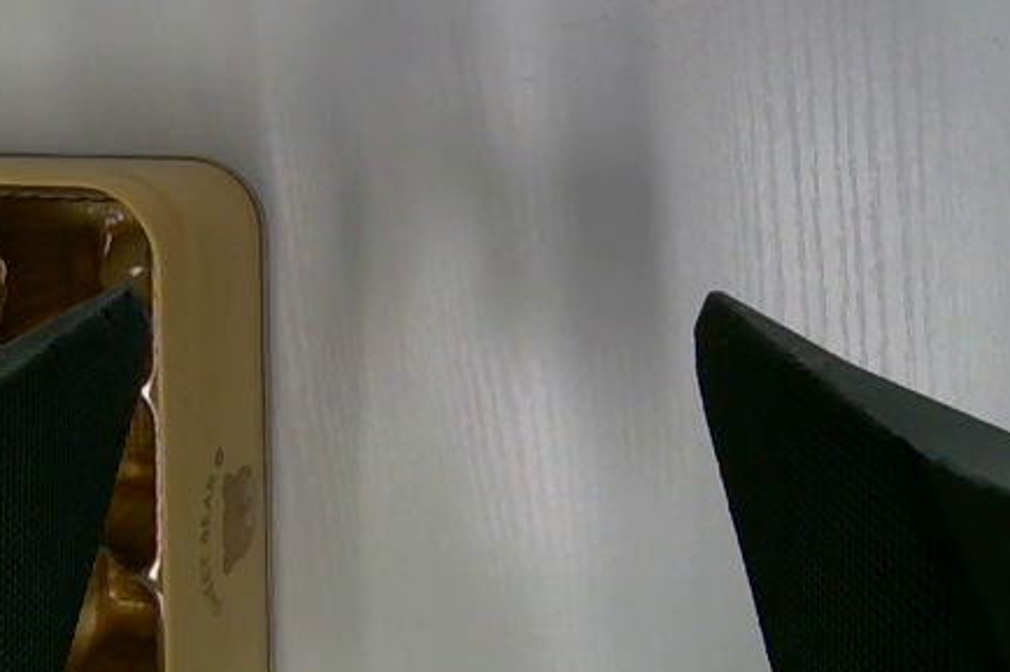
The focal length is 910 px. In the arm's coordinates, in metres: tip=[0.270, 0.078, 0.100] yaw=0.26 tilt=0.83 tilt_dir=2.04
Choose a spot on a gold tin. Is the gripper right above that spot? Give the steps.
Gold tin: pixel (201, 263)
Spot straight below the gripper: (495, 251)
Gap right in the picture ≈ -0.061 m
Gap up in the picture ≈ 0.000 m
Picture right, in the arm's axes = (cos(yaw), sin(yaw)) = (cos(0.26), sin(0.26)) = (0.966, 0.257)
Picture up, in the arm's axes = (-sin(yaw), cos(yaw)) = (-0.257, 0.966)
Move = gap right * picture right + gap up * picture up = -0.061 * (0.966, 0.257) + 0.000 * (-0.257, 0.966) = (-0.059, -0.016) m
Goal = tip + move = (0.270, 0.078) + (-0.059, -0.016) = (0.211, 0.062) m
Length of the move = sqrt((-0.059)^2 + (-0.016)^2) = 0.061 m
Lined up (within 0.02 m)? 0.061 >= 0.02, so no
